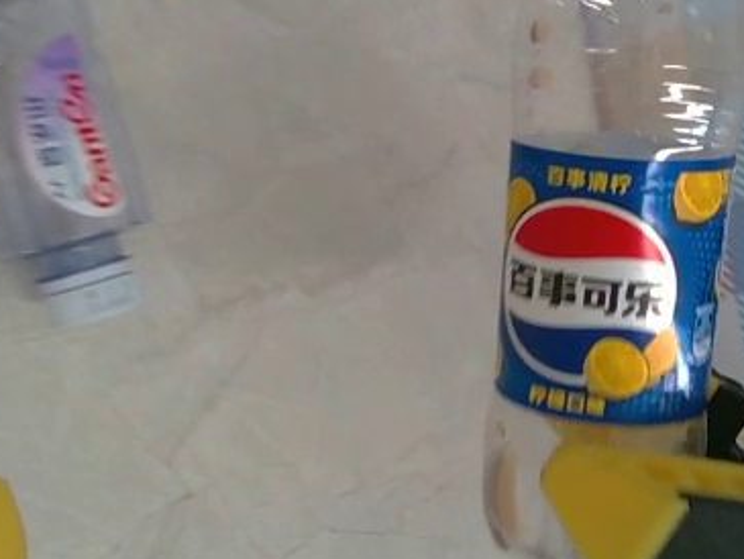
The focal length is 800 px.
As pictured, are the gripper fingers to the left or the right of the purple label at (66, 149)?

Right

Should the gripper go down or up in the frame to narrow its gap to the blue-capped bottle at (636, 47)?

Up

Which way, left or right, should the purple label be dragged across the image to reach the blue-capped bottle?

Right

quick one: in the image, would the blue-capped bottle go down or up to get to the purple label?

Down

